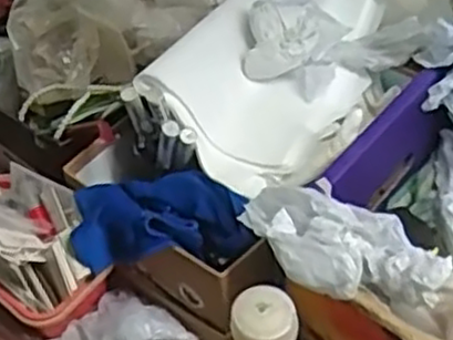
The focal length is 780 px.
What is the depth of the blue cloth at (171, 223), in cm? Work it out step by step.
Opposite edges: (70, 245), (256, 237)
Actual span ≈ 15.1 cm
Span in pixels = √((256 − 70)² + (245 − 237)²) = 186 px
Depth = focal length × actual span ÷ span in pixels = 780 × 15.1 ÷ 186 = 63.3 cm
